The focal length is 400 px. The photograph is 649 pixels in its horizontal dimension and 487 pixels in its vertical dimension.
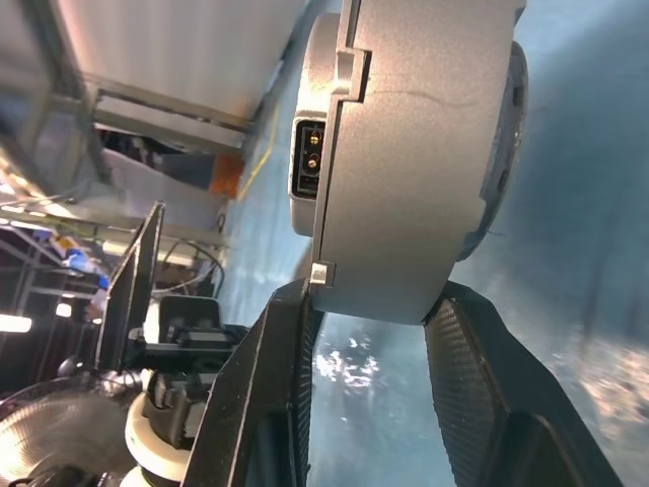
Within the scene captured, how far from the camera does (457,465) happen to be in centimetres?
7.2

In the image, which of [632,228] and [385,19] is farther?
[632,228]

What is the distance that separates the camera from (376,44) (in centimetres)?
6.8

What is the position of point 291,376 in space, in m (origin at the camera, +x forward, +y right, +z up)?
(0.064, -0.005, -0.021)

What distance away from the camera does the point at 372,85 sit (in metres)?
0.068

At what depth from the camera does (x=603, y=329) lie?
120mm

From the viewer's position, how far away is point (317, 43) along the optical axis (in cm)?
8.2

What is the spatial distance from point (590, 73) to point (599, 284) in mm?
74

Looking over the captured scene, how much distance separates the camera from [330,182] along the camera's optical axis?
2.88 inches

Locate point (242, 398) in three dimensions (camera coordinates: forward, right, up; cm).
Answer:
(6.3, -1.2, -2.4)

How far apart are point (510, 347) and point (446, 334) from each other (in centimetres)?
1.3

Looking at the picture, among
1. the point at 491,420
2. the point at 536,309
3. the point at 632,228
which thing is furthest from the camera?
the point at 536,309

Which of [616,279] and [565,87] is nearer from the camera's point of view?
[616,279]

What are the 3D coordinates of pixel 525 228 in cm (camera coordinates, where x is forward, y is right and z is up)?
(15.1, 7.7, 0.6)

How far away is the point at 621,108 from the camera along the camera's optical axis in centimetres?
12.6

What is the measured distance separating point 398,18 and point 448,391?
2.66 inches

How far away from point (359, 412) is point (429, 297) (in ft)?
0.603

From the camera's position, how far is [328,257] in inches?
3.14

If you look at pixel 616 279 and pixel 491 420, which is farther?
pixel 616 279

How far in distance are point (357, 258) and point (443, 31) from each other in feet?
0.138

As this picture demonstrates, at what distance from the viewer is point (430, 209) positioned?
0.233 feet

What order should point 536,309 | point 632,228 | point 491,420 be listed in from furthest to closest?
point 536,309, point 632,228, point 491,420

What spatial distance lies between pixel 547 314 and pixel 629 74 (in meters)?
0.081
